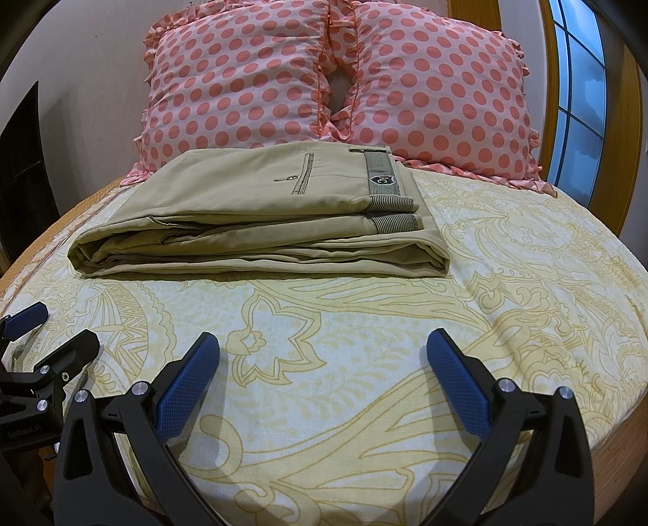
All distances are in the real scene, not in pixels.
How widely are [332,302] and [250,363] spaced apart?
56mm

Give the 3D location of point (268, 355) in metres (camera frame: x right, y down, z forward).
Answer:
(-0.026, 0.043, 0.110)

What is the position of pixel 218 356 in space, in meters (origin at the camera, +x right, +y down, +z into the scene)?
(-0.050, 0.044, 0.105)

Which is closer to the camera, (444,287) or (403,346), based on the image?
(403,346)

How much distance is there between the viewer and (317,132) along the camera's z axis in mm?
405

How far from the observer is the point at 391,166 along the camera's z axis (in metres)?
0.26

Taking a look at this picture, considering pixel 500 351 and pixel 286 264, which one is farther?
pixel 286 264

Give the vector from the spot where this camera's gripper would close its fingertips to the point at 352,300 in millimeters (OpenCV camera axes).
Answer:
(15, -16, 10)

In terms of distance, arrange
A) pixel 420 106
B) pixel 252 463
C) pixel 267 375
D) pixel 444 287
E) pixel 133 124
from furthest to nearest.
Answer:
pixel 133 124 > pixel 420 106 > pixel 444 287 > pixel 267 375 > pixel 252 463

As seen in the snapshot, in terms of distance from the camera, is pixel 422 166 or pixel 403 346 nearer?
pixel 403 346

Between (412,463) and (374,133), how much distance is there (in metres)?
0.43

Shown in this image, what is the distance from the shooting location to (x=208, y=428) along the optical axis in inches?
3.08

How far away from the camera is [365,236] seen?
0.538ft

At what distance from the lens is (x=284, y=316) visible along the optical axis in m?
0.13

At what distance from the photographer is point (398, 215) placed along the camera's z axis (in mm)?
169

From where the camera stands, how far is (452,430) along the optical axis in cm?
7.5

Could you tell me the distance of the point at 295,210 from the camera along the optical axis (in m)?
0.16

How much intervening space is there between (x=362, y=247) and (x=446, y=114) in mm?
342

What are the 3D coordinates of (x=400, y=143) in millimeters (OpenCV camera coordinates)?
(129, -202, 375)

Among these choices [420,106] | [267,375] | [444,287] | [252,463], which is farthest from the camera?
[420,106]

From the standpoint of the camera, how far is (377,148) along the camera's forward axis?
0.962 feet

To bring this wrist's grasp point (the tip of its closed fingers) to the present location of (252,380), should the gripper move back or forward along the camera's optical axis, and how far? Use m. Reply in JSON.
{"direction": "back", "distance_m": 0.030}

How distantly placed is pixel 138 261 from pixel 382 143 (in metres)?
0.39

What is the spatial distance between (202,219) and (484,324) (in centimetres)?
18.7

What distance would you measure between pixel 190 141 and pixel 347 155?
0.32 metres

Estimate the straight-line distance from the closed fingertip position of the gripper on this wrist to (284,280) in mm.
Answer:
44

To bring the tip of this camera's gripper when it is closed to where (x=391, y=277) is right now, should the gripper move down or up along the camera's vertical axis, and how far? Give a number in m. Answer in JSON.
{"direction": "up", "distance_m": 0.028}
